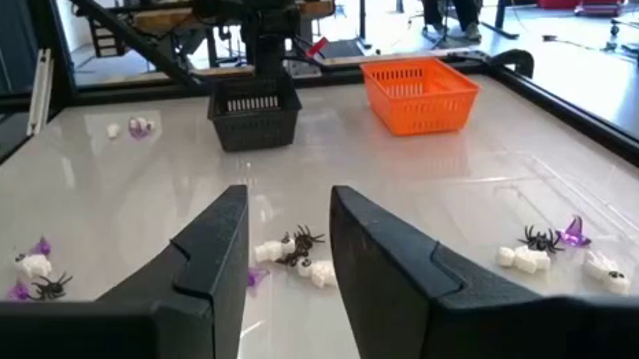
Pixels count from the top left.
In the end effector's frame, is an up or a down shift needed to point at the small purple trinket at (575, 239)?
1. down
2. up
1
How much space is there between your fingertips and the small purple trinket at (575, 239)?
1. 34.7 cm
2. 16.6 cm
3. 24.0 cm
1
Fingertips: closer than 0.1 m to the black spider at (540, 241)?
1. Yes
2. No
2
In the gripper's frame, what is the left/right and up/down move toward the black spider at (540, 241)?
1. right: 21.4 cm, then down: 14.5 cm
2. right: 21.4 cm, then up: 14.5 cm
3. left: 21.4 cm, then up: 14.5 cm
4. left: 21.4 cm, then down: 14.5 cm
1
